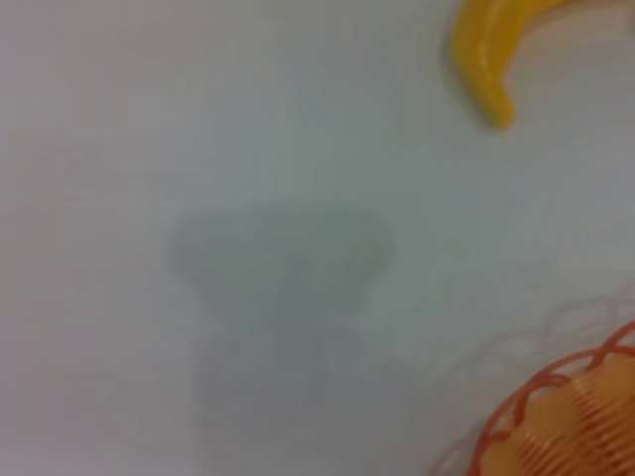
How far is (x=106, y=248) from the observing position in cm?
31.3

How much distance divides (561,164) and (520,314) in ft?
0.271

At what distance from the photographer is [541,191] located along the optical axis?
297 mm

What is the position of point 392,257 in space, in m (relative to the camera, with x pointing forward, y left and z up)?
(0.292, -0.039, -0.008)

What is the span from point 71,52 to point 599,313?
0.328 metres

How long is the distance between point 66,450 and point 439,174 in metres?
0.219

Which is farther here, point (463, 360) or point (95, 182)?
point (95, 182)

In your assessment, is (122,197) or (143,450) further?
(122,197)

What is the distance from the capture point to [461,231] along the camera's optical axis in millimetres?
293

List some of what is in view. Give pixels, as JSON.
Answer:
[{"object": "basket", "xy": [566, 421]}]

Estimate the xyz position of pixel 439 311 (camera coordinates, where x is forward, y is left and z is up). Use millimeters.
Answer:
(278, -59, -33)

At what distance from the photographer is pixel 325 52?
35.0 centimetres

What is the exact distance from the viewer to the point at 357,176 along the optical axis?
313 mm

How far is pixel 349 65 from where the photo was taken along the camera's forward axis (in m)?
0.344

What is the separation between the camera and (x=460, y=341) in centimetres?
27.1

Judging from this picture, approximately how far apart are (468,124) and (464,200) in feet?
0.150

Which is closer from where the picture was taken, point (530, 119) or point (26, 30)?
point (530, 119)

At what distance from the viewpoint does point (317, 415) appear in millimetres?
265
